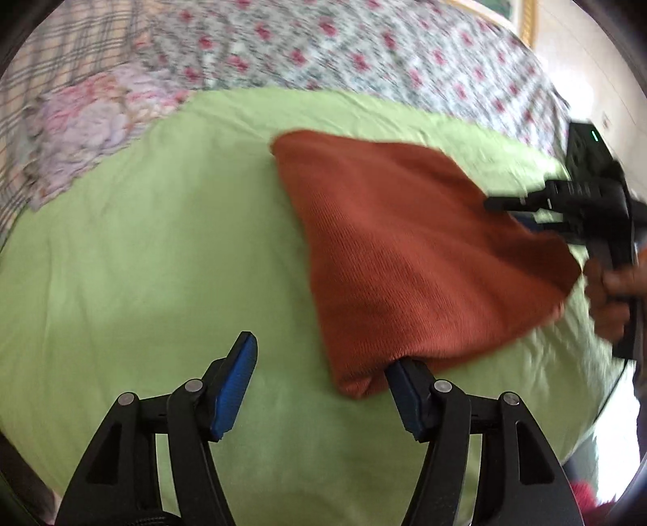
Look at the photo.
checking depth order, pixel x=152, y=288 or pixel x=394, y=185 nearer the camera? Pixel x=152, y=288
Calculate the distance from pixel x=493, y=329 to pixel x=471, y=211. 12.1 centimetres
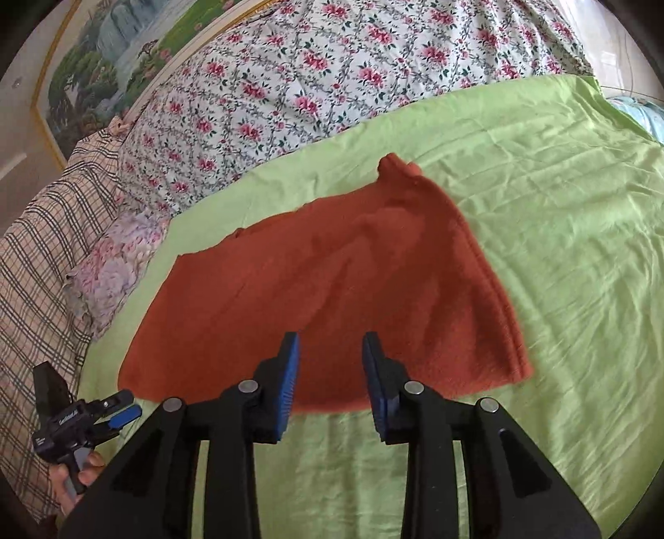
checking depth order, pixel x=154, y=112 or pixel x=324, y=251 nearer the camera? Pixel x=324, y=251
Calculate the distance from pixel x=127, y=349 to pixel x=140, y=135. 59.9 centimetres
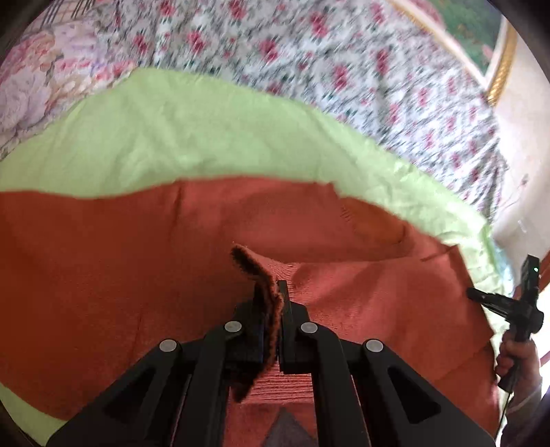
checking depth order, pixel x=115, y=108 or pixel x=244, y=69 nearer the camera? Pixel x=115, y=108
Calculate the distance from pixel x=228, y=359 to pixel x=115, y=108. 36.1 centimetres
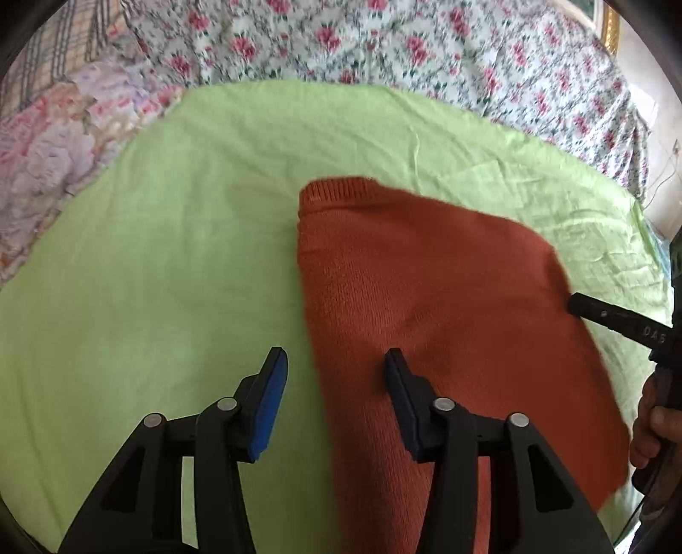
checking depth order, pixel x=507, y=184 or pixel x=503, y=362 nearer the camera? Pixel x=503, y=362
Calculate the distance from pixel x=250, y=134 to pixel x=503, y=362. 34.7 centimetres
